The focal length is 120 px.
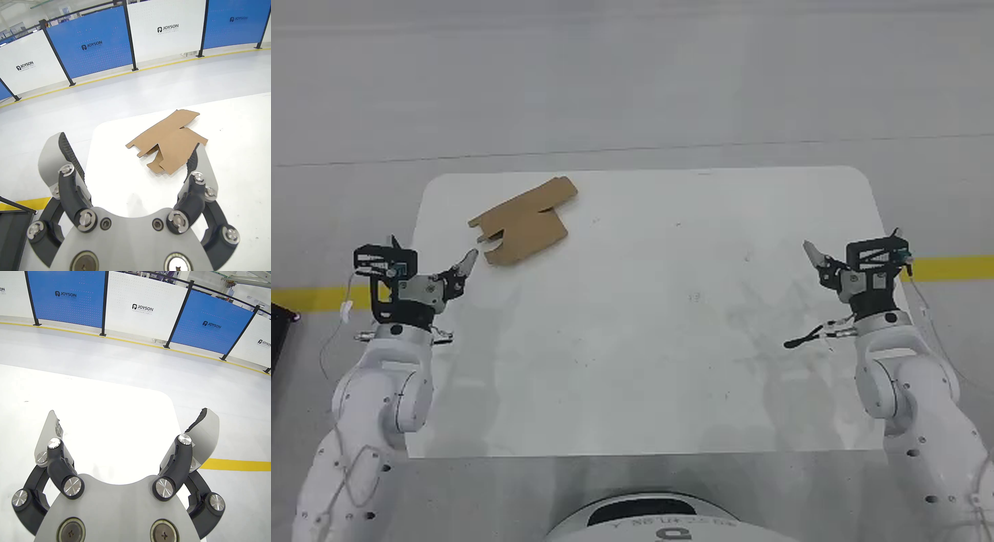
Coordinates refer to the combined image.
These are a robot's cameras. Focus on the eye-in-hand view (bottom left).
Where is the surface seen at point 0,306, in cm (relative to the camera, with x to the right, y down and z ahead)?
(-262.7, -196.2, 187.9)

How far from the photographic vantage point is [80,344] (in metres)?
1.947

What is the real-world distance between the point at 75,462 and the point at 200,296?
10.098 feet

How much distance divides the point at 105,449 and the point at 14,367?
0.437 metres

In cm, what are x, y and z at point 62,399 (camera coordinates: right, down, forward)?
(-21.3, -1.9, 33.6)

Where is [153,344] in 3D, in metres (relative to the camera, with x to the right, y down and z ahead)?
(0.367, -1.324, 2.652)

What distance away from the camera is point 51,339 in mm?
1897

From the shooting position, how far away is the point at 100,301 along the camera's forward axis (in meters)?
2.033

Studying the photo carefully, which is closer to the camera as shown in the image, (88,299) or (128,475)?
(128,475)

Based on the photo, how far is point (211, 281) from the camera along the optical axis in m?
2.783

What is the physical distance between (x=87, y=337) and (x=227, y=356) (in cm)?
325.9

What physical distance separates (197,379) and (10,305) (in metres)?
3.723

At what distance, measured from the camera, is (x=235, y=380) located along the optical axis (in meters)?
2.434

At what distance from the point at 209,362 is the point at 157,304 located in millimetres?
1605

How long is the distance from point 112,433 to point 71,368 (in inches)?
59.55

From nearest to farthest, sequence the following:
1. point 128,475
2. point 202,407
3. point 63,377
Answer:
point 128,475
point 63,377
point 202,407

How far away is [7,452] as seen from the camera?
21.5 centimetres

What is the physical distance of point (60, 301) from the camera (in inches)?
77.81

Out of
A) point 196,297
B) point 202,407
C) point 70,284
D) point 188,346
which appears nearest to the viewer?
point 202,407

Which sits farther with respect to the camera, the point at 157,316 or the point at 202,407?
the point at 157,316

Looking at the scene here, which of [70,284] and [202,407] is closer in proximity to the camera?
[202,407]

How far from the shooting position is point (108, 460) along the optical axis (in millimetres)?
255

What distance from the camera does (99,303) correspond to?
2.051 m
